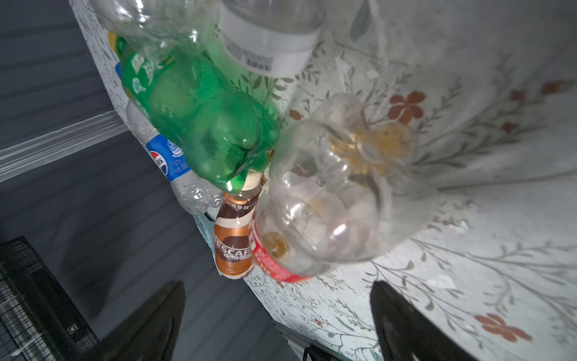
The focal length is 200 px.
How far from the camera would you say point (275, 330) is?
0.590 meters

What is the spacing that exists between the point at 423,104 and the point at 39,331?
619mm

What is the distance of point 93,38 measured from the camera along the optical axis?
35.7 centimetres

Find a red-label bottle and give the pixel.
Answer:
(321,200)

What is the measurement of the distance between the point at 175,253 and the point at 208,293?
14.1 cm

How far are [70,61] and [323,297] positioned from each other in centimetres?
66.1

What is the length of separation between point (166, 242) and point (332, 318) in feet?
1.603

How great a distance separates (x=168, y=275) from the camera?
1.775 feet

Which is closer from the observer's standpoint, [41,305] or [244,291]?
[41,305]

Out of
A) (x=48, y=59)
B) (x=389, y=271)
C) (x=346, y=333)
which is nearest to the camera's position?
(x=389, y=271)

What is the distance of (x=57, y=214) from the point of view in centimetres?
49.9

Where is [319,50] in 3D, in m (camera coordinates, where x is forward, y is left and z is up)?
(0.098, -0.020, 0.057)

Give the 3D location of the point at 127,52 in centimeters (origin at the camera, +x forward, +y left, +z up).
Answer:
(13.1, 9.7, 7.5)

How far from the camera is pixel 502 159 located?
0.241 feet

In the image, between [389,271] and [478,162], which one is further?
[389,271]

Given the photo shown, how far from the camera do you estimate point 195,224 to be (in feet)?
2.011

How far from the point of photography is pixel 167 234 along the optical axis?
57.6cm

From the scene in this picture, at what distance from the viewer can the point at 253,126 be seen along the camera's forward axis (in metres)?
0.113
